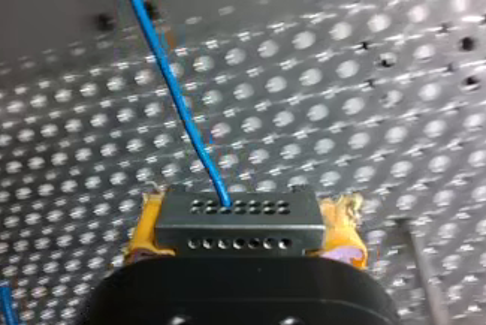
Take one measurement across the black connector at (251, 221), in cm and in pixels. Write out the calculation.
True size ≈ 4.3 cm
Edge pixels: (156, 220), (322, 222)
Size in pixels = sqrt((322 - 156)^2 + (222 - 220)^2) = 166 px
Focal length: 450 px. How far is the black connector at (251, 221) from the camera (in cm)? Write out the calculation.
Distance = focal length * true size / size in pixels = 450 * 4.3 / 166 = 11.7 cm
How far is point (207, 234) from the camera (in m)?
0.115
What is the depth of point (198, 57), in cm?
26.6
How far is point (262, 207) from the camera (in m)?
0.121
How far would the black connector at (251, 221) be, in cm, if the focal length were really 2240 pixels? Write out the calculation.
Distance = focal length * true size / size in pixels = 2240 * 4.3 / 166 = 58.0 cm
